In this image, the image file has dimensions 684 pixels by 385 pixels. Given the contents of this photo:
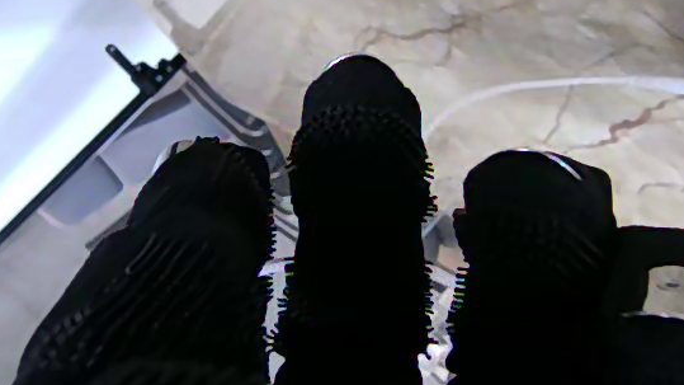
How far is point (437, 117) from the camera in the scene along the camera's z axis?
1.478 ft

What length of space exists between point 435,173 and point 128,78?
56.3 cm

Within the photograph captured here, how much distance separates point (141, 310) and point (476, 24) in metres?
0.280

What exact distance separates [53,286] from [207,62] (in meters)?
0.351

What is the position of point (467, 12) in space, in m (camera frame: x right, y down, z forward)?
(0.059, -0.085, 0.320)

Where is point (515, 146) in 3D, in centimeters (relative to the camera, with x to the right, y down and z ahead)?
(10.2, -2.8, 40.8)

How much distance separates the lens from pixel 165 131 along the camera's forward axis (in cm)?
94.3

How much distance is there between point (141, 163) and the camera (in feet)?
3.064

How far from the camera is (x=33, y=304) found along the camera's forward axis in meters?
0.883

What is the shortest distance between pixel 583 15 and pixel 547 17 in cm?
1.8

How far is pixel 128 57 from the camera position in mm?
952

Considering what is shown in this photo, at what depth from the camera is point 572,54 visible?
28.9cm

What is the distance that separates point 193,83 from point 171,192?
86.9 cm

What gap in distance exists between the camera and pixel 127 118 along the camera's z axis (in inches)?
37.33

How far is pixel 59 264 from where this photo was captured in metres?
0.899

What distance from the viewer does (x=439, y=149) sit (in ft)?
1.631

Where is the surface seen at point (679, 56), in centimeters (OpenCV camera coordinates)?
(12.1, -4.9, 24.6)
